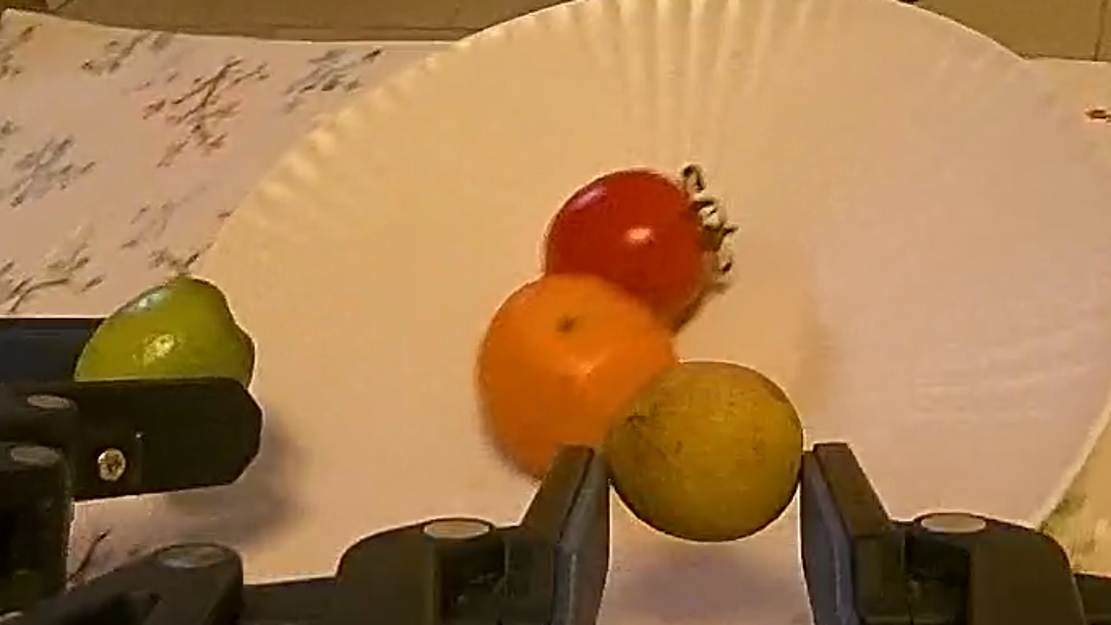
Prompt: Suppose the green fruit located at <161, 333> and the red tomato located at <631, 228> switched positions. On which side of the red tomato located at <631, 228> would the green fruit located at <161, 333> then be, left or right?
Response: Right.

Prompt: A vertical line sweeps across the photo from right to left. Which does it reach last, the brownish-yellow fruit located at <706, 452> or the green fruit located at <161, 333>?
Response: The green fruit.

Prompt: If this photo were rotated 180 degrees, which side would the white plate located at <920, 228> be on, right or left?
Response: Left.

